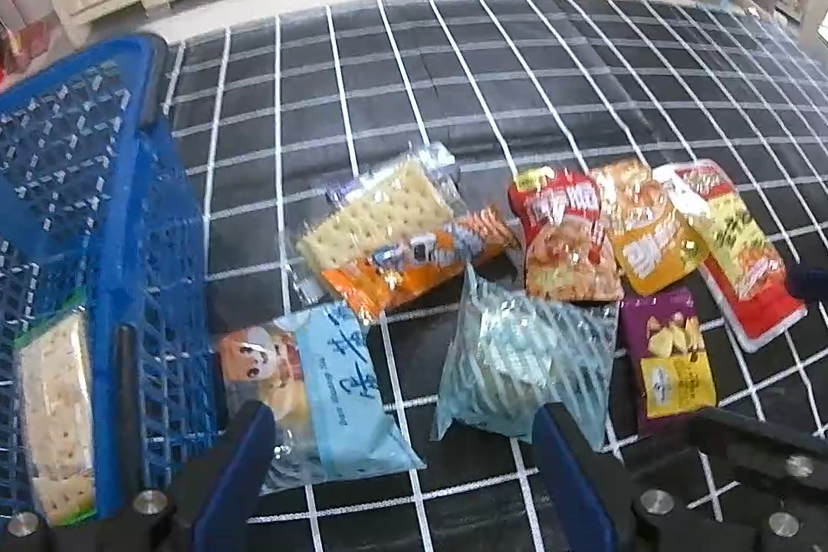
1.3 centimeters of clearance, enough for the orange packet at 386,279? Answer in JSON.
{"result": false}

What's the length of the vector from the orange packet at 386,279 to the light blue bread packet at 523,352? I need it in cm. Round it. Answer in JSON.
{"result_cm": 7}

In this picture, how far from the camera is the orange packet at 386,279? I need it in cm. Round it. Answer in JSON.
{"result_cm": 22}

